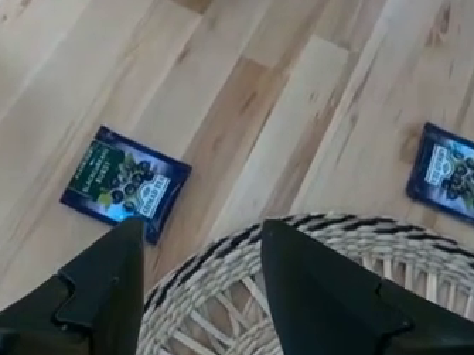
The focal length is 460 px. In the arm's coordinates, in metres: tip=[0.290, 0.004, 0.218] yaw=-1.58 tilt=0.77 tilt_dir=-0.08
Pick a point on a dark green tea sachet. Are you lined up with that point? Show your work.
Dark green tea sachet: at (128, 180)
Going straight down, the gripper lands at: (165, 322)
Gap right in the picture ≈ -0.028 m
Gap up in the picture ≈ 0.098 m
Picture right, in the arm's axes = (cos(yaw), sin(yaw)) = (cos(-1.58), sin(-1.58)) = (-0.009, -1.000)
Picture up, in the arm's axes = (-sin(yaw), cos(yaw)) = (1.000, -0.009)
Move = gap right × picture right + gap up × picture up = -0.028 × (-0.009, -1.000) + 0.098 × (1.000, -0.009) = (0.098, 0.027) m
Target = tip + move = (0.290, 0.004) + (0.098, 0.027) = (0.388, 0.031) m
Length of the move = √(0.098² + 0.027²) = 0.102 m
Lined up (within 0.02 m)? 0.102 ≥ 0.02, so no
